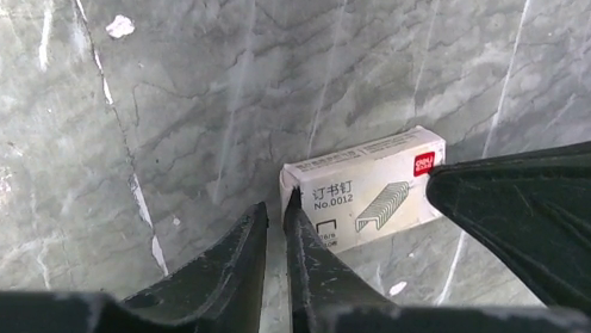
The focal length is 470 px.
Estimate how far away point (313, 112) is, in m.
0.155
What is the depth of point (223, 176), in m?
0.151
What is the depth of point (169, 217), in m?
0.149
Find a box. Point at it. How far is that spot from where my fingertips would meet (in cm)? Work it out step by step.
Where the fingertips would meet: at (276, 216), depth: about 14.9 cm
Box: at (364, 192), depth: about 15.3 cm
Forward = object depth - fingertip depth = 15.3 - 14.9 = 0.4 cm
Right of the fingertips: about 2.8 cm
Down from the fingertips: about -0.7 cm
Total distance = sqrt(forward^2 + right^2 + down^2) = sqrt(0.4^2 + 2.8^2 + (-0.7)^2) = 2.9 cm
